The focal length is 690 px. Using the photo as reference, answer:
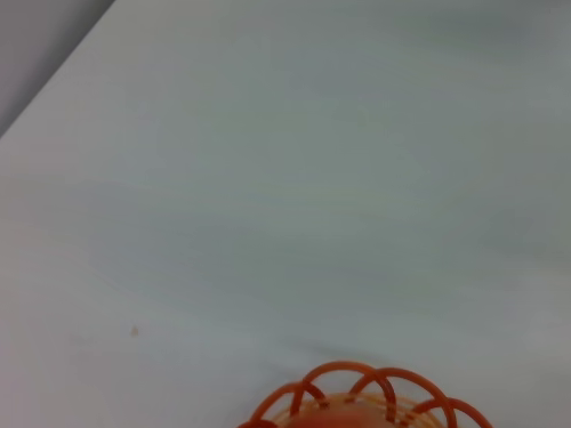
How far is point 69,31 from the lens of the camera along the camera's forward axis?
22.13 inches

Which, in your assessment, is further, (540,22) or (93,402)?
(540,22)

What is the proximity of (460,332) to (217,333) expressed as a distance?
0.428ft

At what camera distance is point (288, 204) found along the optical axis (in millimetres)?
435

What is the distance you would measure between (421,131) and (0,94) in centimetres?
29.4

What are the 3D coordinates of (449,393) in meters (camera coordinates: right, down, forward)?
(0.082, 0.090, 0.350)

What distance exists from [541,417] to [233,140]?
0.255 meters

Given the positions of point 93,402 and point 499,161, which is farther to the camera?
point 499,161

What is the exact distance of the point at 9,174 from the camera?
0.454 metres

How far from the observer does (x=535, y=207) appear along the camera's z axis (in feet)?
1.416

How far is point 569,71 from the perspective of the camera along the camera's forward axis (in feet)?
1.690

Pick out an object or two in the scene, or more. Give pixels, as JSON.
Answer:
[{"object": "basket", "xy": [377, 382]}]

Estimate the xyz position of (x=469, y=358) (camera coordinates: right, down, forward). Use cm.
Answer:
(9.6, 7.6, 36.3)

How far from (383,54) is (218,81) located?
126 mm

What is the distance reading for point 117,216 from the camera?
430 millimetres

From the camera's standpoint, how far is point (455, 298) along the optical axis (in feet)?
1.273

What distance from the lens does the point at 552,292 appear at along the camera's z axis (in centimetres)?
39.1

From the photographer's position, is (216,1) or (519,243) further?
(216,1)
